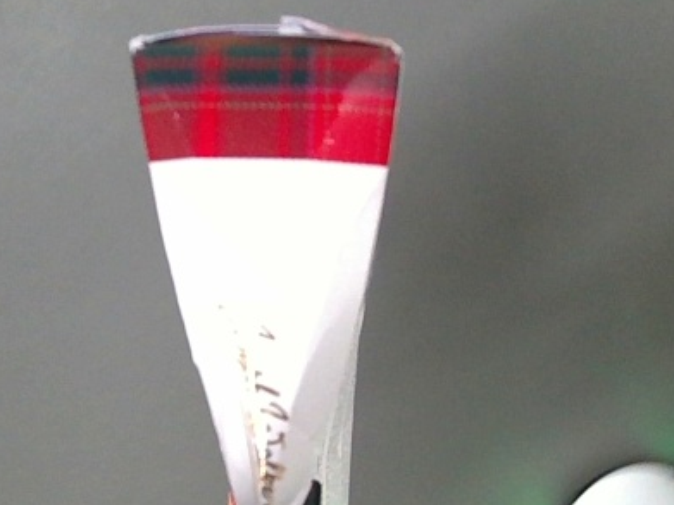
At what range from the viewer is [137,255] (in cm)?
56.2

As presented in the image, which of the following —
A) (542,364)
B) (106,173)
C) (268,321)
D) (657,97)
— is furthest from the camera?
(542,364)

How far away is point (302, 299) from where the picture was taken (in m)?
0.118

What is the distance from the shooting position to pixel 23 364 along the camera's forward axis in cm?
57.9

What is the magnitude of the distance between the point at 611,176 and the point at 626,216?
42 mm

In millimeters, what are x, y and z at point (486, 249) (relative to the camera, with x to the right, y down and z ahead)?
(134, -2, 604)

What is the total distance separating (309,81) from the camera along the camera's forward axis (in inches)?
4.74

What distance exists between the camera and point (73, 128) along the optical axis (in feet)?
1.720

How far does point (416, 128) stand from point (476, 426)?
30.6cm

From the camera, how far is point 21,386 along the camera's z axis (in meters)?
0.585

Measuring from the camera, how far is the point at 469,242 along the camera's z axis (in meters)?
0.599

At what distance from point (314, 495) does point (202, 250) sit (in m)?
0.064

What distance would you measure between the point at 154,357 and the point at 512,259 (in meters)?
0.336

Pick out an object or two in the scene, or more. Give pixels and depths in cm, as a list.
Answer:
- box (266,305): 11.7 cm

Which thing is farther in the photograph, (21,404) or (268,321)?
(21,404)

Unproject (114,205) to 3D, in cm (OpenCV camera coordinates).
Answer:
(-18.2, -3.7, 54.7)

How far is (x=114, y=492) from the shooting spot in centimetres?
63.2

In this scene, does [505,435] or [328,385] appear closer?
[328,385]
